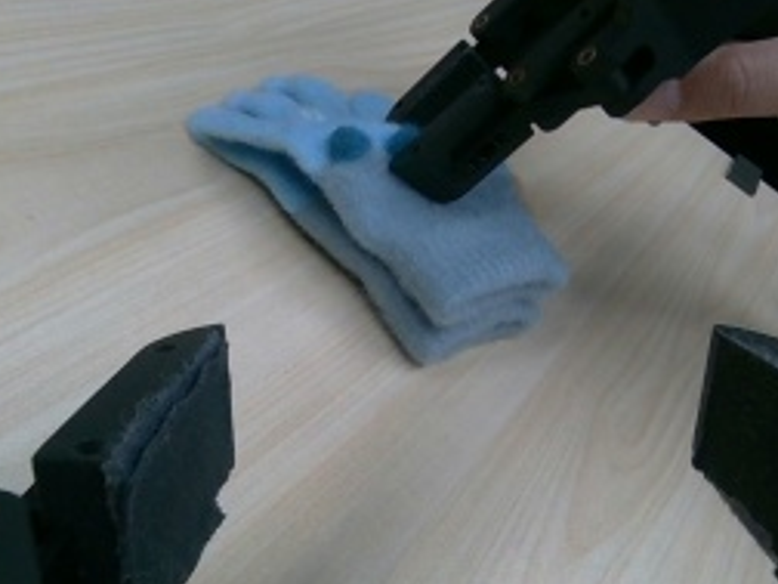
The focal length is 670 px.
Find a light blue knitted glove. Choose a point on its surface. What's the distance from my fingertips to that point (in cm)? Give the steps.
Where the fingertips would meet: at (464, 369), depth ~ 11.4 cm
Light blue knitted glove: at (449, 258), depth ~ 19.9 cm
Ahead = object depth - fingertip depth = 19.9 - 11.4 = 8.5 cm
Right of the fingertips ~ 0.3 cm
Down from the fingertips ~ -2.7 cm
Straight-line distance = sqrt(ahead**2 + right**2 + down**2) = sqrt(8.5**2 + 0.3**2 + (-2.7)**2) = 8.9 cm
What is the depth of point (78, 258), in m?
0.181
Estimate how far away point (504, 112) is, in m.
0.190
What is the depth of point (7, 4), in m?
0.235
